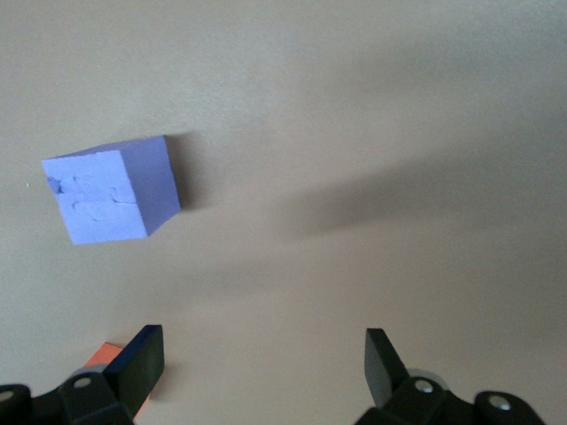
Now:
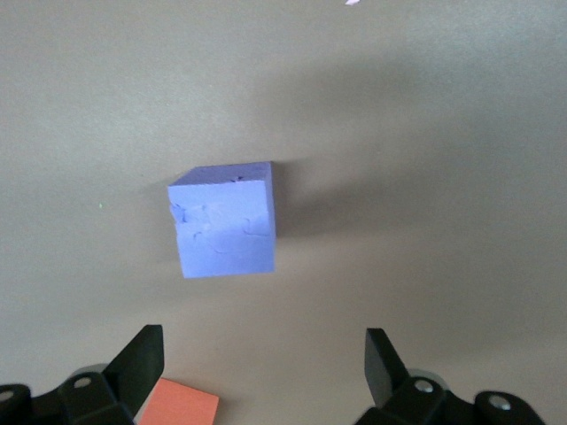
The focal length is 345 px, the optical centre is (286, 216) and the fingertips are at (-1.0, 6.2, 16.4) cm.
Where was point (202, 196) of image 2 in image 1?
[71, 168]
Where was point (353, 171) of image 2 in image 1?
[245, 143]
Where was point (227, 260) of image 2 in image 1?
[105, 227]
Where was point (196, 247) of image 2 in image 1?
[76, 216]
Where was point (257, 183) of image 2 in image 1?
[115, 153]
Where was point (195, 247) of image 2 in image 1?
[76, 216]
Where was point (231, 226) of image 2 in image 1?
[102, 196]
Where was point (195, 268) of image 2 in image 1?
[80, 235]
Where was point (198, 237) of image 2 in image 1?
[76, 207]
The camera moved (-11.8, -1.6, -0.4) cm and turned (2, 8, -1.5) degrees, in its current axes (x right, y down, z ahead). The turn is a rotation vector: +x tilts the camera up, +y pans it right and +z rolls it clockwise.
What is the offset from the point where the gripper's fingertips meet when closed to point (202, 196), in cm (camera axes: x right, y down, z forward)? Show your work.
Match in image 1: (71, 168)
Lens distortion: small
With the camera's turn undone = (71, 168) rotated by (-2, -8, 1.5) degrees = (0, 169)
Disparity in x = 0 − 202 = -202 px
Pixels from centre = 0 − 286 = -286 px
Depth = (focal length × move right − pixels from centre × move ahead) ÷ disparity = (345 × (-11.8) − (-286) × (-0.4)) ÷ (-202) = (-4071 − 114.4) ÷ (-202) = -4185.4 ÷ (-202) = 20.7 cm
Right of the camera = (x − centre x) × depth ÷ focal length = (202 − 286) × 20.7 ÷ 345 = -5.0 cm
Down from the camera = (y − centre y) × depth ÷ focal length = (196 − 216) × 20.7 ÷ 345 = -1.2 cm
From the fingertips = (right, down, depth) − fingertips = (-5.0, -1.2, 20.7) − (-1.0, 6.2, 16.4) = (-4.0, -7.4, 4.3) cm
Between the fingers? no
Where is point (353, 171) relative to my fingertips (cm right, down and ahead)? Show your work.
Match in image 1: (245, 143)
Lens distortion: small
With the camera's turn undone = (245, 143) rotated by (-2, -8, 1.5) degrees = (197, 152)
Disparity in x = 197 − 353 = -156 px
Pixels from centre = 197 − 286 = -89 px
Depth = (focal length × move right − pixels from centre × move ahead) ÷ disparity = (345 × (-11.8) − (-89) × (-0.4)) ÷ (-156) = (-4071 − 35.6) ÷ (-156) = -4106.6 ÷ (-156) = 26.3 cm
Right of the camera = (x − centre x) × depth ÷ focal length = (353 − 286) × 26.3 ÷ 345 = 5.1 cm
Down from the camera = (y − centre y) × depth ÷ focal length = (171 − 216) × 26.3 ÷ 345 = -3.4 cm
From the fingertips = (right, down, depth) − fingertips = (5.1, -3.4, 26.3) − (-1.0, 6.2, 16.4) = (6.1, -9.6, 9.9) cm
Between the fingers? no
